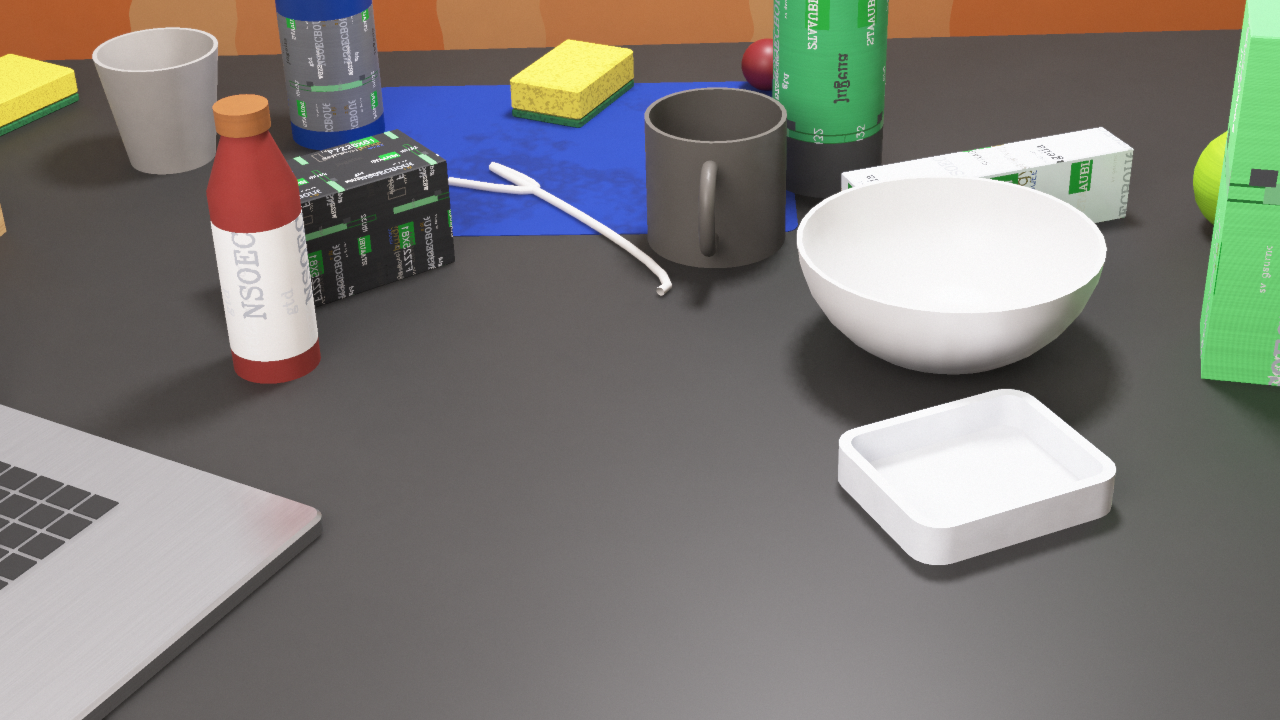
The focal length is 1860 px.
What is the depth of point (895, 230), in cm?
114.2
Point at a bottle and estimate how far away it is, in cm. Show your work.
Location: (260, 247)
Edge pixels: (237, 95), (282, 382)
Size in pixels = √((282 - 237)² + (382 - 95)²) = 291 px
Real size ≈ 16.7 cm
Depth = focal length × real size / size in pixels = 1860 × 16.7 / 291 = 106.7 cm
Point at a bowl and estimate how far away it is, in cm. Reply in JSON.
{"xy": [949, 268], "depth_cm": 114.0}
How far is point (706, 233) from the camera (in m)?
1.131
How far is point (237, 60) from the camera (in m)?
1.524
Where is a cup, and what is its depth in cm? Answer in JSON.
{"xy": [162, 99], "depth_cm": 129.5}
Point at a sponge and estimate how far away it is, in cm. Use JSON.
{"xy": [572, 83], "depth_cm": 137.7}
